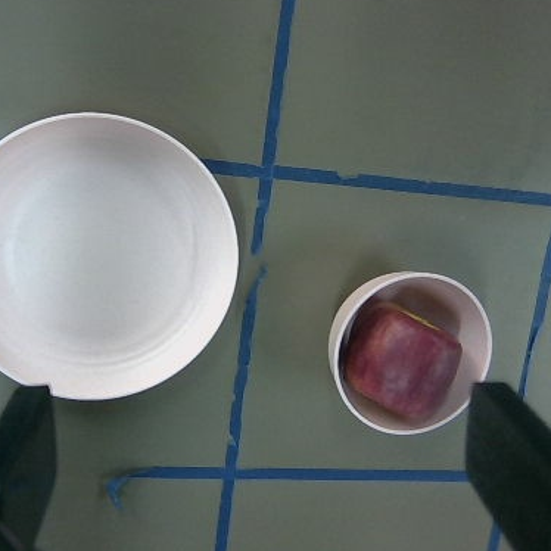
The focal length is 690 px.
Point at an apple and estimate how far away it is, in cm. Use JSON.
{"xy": [401, 361], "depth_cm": 48.3}
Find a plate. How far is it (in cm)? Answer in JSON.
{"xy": [90, 255], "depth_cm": 48.7}
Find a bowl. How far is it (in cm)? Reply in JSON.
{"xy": [435, 296], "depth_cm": 51.9}
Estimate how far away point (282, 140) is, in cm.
49.9
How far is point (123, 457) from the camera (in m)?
0.524
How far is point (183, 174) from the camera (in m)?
0.475
